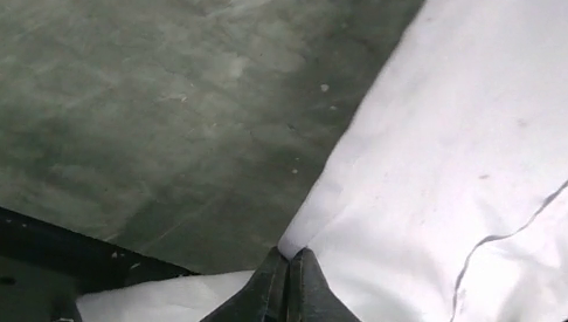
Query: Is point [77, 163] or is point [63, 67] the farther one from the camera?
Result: point [77, 163]
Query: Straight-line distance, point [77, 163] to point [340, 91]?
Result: 100 millimetres
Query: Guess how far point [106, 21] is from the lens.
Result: 152 millimetres
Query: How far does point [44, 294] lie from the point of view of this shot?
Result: 227 millimetres
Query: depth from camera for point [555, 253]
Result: 314 millimetres
